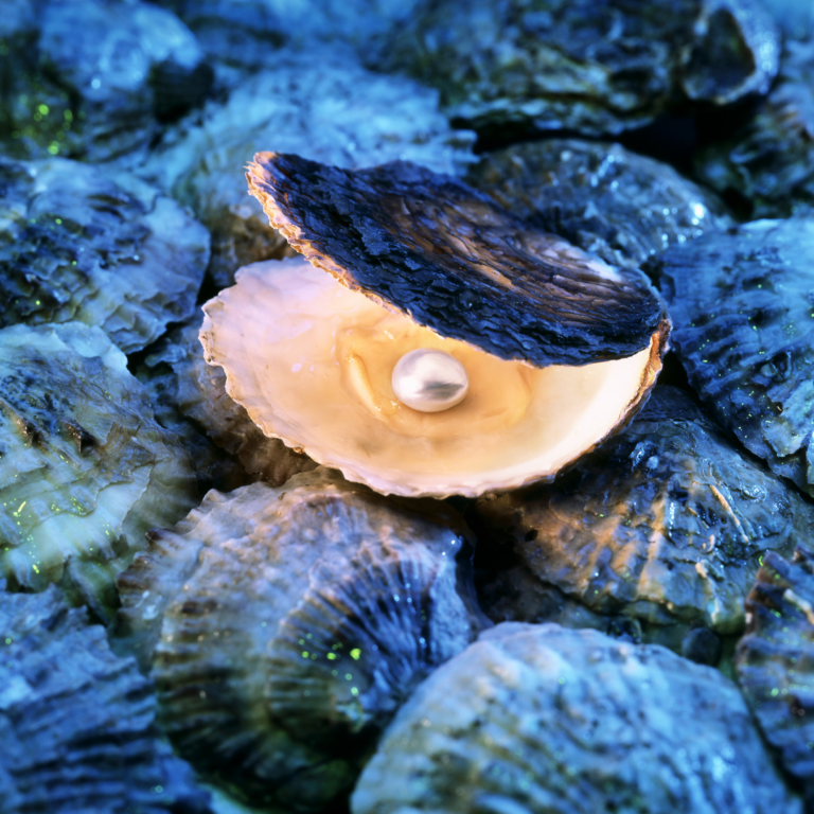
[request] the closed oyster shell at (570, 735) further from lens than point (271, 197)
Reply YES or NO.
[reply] NO
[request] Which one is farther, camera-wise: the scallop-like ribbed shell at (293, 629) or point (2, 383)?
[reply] point (2, 383)
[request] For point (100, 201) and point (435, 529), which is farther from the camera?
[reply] point (100, 201)
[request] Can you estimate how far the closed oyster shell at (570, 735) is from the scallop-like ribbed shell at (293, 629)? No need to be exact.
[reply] about 0.05 m
